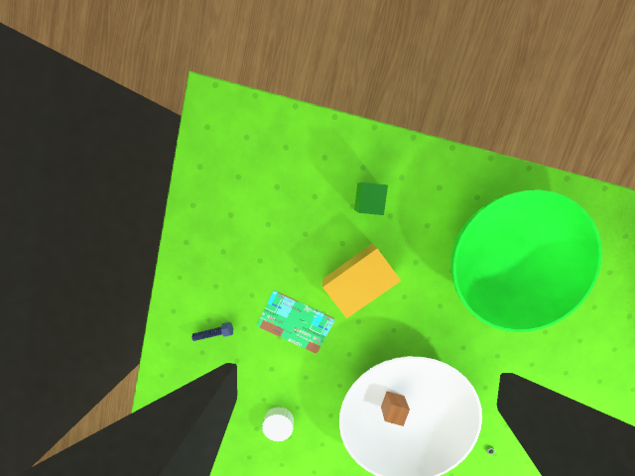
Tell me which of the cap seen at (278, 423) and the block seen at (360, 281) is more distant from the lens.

the cap

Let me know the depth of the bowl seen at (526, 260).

~0.355 metres

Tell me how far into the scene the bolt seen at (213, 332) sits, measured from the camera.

~0.368 metres

